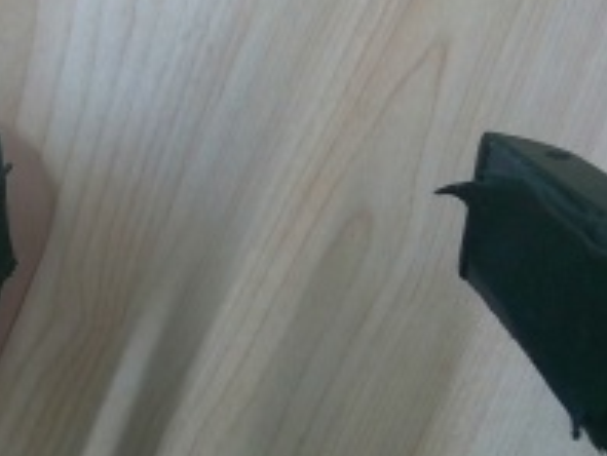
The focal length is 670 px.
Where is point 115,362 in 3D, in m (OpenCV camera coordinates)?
(-0.051, 0.037, 0.179)

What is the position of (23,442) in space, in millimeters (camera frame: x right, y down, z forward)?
(-78, 60, 179)

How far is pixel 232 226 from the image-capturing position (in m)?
0.180

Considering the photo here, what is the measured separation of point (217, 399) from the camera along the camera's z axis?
0.177m

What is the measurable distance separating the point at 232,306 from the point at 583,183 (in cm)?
10.7

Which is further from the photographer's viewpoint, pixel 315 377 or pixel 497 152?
pixel 315 377

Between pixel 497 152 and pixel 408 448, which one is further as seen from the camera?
pixel 408 448

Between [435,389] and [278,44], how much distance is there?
98mm

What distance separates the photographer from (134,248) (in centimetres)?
18.2

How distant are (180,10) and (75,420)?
11.9cm

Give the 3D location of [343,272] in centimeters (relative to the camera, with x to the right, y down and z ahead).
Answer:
(0.9, 1.1, 17.7)

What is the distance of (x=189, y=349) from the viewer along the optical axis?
0.178 meters

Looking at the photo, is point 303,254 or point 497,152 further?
point 303,254

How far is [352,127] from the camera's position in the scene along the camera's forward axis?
18.0 centimetres

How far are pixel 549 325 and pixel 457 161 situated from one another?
9.2 cm

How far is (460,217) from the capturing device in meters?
0.177

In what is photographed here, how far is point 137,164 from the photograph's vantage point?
0.602ft

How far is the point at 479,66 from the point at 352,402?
0.300 feet

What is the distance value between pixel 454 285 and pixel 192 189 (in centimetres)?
7.2

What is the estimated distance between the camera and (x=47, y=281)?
182mm

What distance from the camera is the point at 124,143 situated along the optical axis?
0.605 feet
